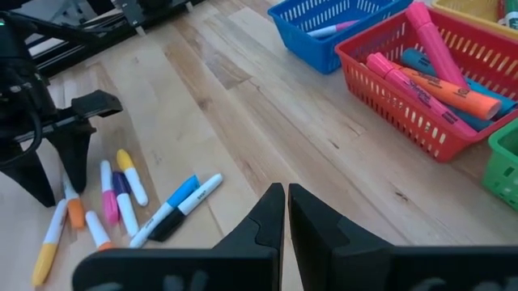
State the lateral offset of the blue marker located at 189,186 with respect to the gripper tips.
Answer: 81 mm left.
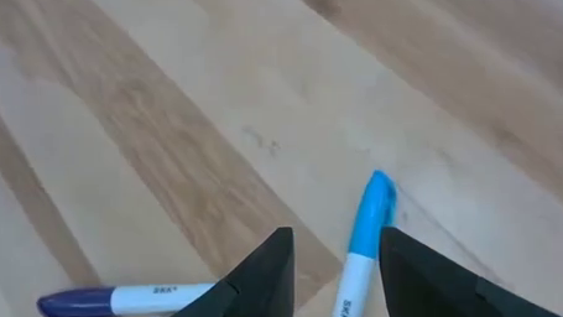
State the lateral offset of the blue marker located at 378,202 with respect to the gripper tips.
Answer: 24 mm right.
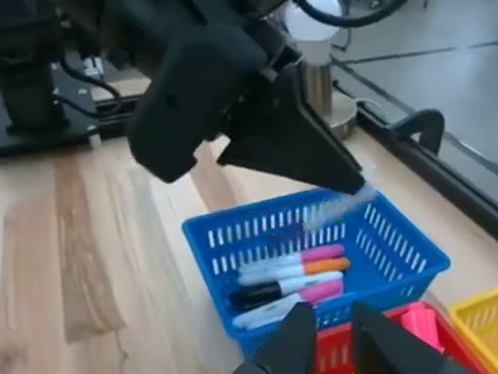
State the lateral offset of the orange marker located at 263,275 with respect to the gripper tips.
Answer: 31 mm left.
